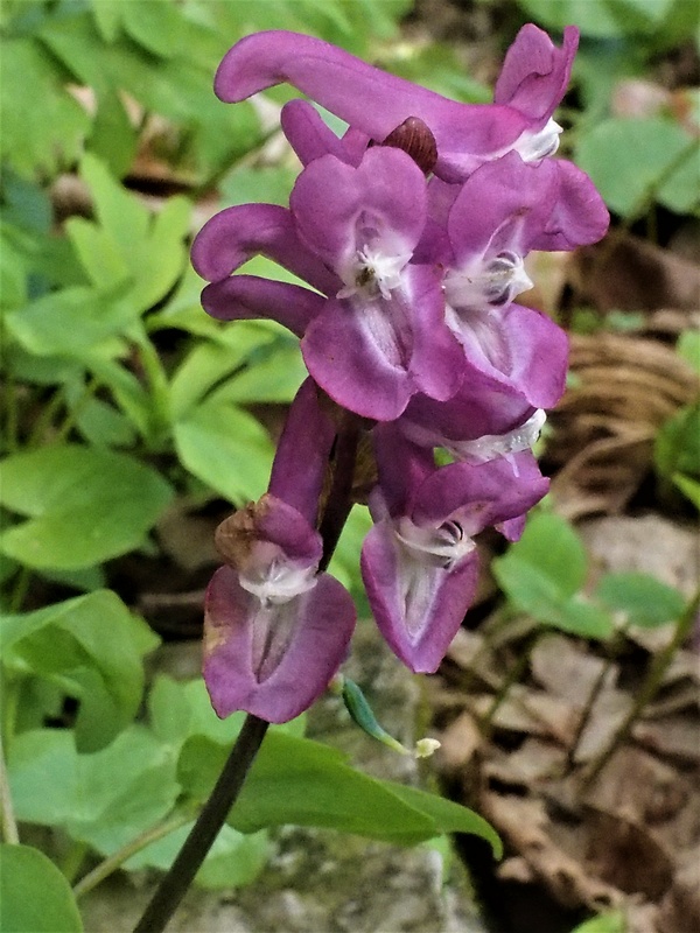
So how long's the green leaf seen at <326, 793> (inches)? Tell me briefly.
Maybe 1.0 inches.
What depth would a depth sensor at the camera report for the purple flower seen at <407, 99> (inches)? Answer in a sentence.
The purple flower seen at <407, 99> sits about 4.4 inches away.
